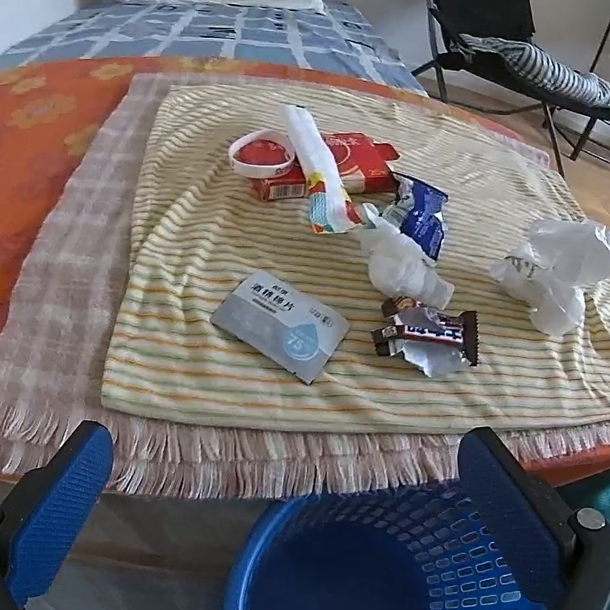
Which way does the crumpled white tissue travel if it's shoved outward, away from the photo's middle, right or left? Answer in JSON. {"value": "right"}
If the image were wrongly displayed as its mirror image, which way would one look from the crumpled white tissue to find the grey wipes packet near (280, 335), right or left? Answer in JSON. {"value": "right"}
